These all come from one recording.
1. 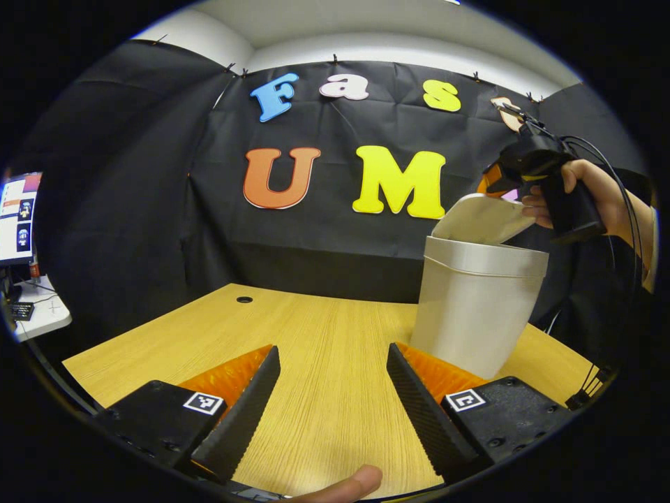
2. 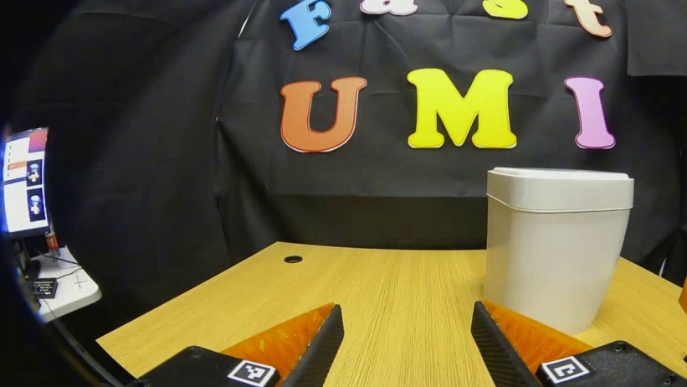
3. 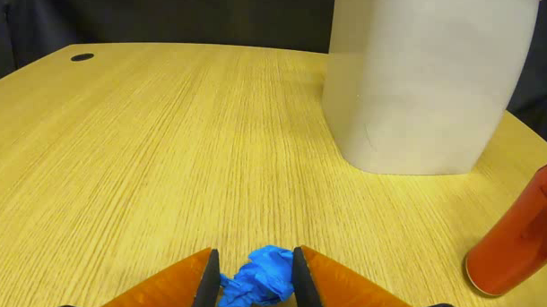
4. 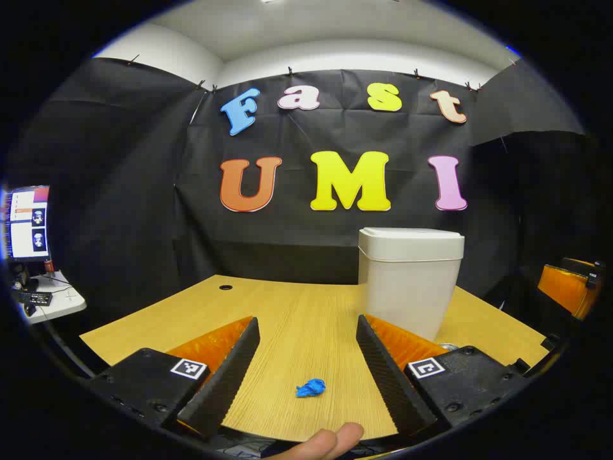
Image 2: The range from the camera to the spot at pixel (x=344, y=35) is 89.8 cm.
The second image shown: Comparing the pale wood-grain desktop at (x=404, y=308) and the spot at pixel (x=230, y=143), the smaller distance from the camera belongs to the pale wood-grain desktop at (x=404, y=308).
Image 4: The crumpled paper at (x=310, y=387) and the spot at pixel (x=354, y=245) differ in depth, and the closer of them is the crumpled paper at (x=310, y=387).
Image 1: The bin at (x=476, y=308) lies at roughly 27.3 cm from the camera.
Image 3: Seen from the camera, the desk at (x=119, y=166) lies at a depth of 23.9 cm.
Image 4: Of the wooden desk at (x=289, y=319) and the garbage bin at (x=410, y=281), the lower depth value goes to the garbage bin.
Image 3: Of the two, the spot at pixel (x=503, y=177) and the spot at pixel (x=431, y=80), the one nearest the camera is the spot at pixel (x=431, y=80).
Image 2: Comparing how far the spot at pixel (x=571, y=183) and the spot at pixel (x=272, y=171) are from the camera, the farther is the spot at pixel (x=272, y=171).
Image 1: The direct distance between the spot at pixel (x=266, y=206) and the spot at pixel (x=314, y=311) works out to 49.0 cm.
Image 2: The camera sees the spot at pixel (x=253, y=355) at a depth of 9.2 cm.
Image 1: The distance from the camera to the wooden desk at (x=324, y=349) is 43.7 cm.
